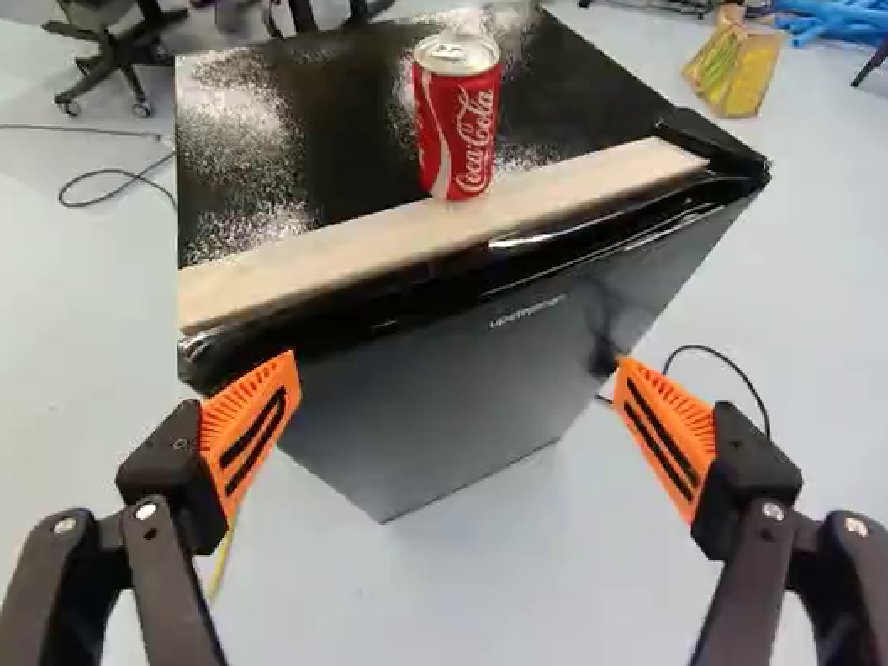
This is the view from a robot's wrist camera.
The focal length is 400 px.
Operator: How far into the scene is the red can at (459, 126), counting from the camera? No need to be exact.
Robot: The red can at (459, 126) lies at roughly 10 inches from the camera.
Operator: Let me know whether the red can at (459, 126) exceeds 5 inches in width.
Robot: No.
